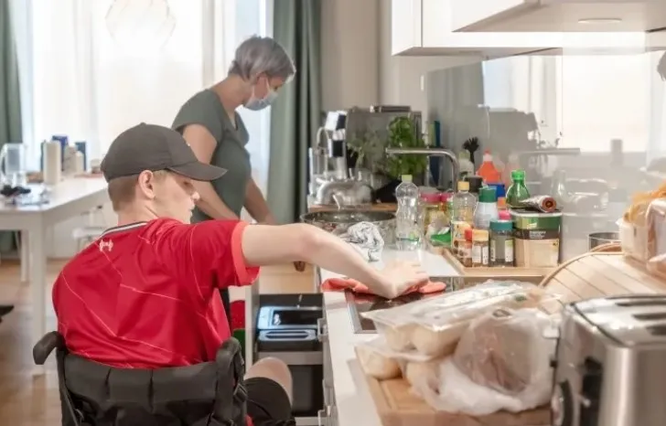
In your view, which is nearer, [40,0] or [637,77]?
[637,77]

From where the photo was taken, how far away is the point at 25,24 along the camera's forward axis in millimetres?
6172

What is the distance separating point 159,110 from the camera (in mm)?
6270

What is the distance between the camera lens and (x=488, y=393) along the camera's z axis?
105 centimetres

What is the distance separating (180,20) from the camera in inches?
243

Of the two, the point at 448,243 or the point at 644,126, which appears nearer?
the point at 644,126

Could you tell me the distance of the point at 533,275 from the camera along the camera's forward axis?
2031mm

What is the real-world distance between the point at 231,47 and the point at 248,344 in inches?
150

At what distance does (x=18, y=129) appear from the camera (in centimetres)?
618

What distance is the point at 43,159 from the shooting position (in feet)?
16.1

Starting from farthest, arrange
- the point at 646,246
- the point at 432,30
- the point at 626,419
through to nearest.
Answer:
1. the point at 432,30
2. the point at 646,246
3. the point at 626,419

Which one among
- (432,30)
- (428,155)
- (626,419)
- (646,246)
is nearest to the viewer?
(626,419)

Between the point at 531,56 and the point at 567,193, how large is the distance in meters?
0.49

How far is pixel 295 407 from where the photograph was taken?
282cm

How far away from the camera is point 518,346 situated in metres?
1.06

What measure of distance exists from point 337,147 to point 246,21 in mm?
2500

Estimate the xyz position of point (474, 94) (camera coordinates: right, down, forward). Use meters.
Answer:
(0.53, -0.44, 3.14)

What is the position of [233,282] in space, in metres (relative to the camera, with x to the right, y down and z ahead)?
(-0.19, 0.13, 1.57)

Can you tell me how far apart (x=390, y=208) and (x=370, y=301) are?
153 centimetres

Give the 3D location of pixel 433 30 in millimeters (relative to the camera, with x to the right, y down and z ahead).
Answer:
(286, -521, 2400)

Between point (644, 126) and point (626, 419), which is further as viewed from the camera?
point (644, 126)

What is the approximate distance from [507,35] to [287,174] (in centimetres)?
407

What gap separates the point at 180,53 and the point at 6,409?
136 inches
